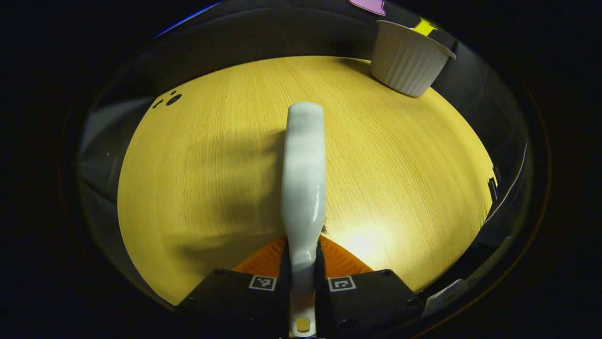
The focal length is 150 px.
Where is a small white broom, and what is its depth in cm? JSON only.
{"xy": [303, 174], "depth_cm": 11.5}
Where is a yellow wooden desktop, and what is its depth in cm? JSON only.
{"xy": [206, 174], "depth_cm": 16.5}
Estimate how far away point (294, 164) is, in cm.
11.9
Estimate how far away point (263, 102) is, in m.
0.215
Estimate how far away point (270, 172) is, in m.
0.166
